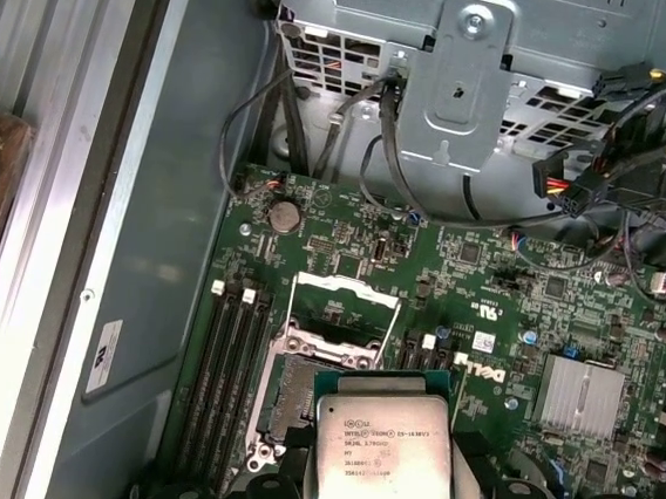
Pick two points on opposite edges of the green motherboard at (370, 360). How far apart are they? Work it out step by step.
True size ≈ 30.3 cm
Endpoints: (195, 319), (658, 429)
Size in pixels = sqrt((658 - 195)^2 + (429 - 319)^2) = 476 px
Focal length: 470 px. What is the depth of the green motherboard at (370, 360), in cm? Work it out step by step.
Distance from the camera = focal length * true size / size in pixels = 470 * 30.3 / 476 = 29.9 cm
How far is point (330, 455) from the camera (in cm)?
13.6
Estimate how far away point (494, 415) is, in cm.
29.4
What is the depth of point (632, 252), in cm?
29.0
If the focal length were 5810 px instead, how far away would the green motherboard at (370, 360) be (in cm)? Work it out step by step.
Distance from the camera = focal length * true size / size in pixels = 5810 * 30.3 / 476 = 369.8 cm
